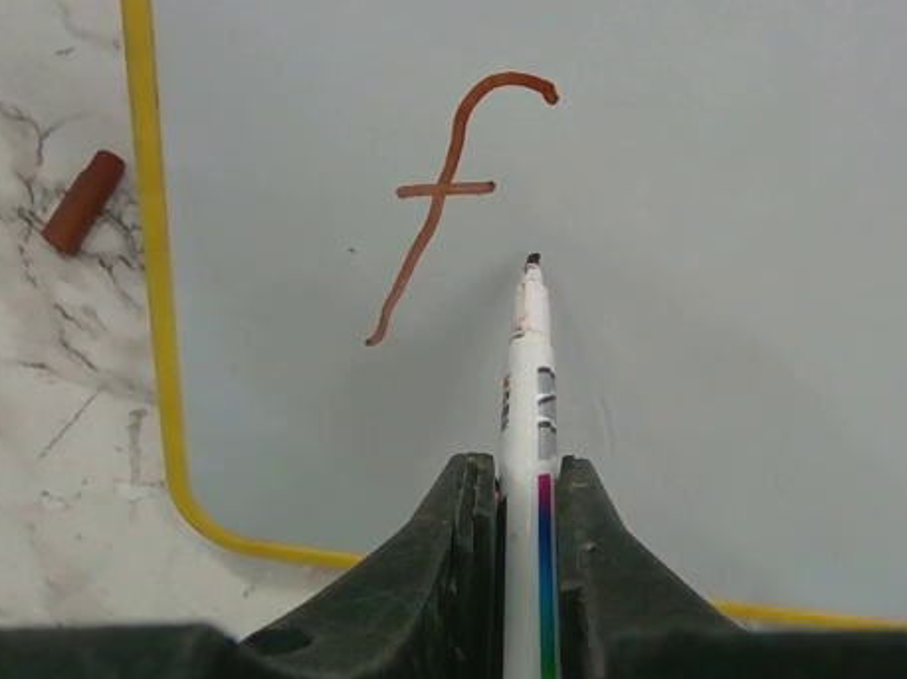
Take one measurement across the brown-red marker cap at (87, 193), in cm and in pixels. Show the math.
Physical span ~ 4.0 cm
Edge pixels: (55, 248), (112, 154)
Span in pixels = sqrt((112 - 55)**2 + (248 - 154)**2) = 110 px
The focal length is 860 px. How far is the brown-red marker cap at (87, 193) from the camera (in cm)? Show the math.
Distance from the camera = focal length * physical span / span in pixels = 860 * 4.0 / 110 = 31.3 cm
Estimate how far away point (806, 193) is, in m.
0.20
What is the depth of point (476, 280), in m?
0.21
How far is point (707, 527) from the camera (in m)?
0.25
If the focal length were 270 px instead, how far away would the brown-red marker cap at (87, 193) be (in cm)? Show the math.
Distance from the camera = focal length * physical span / span in pixels = 270 * 4.0 / 110 = 9.8 cm
